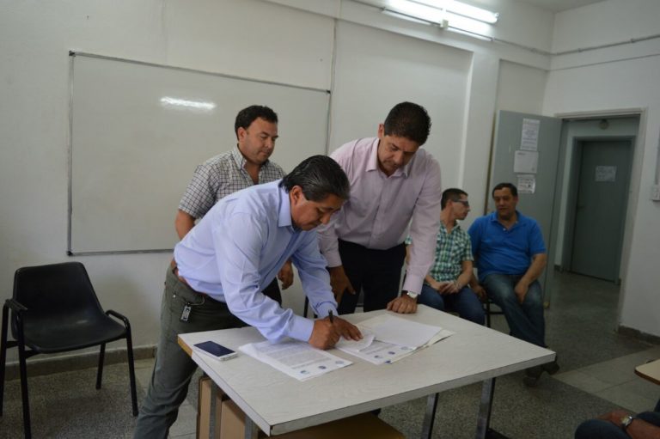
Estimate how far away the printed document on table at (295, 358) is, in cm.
146.3
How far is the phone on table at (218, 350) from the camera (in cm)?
146.4
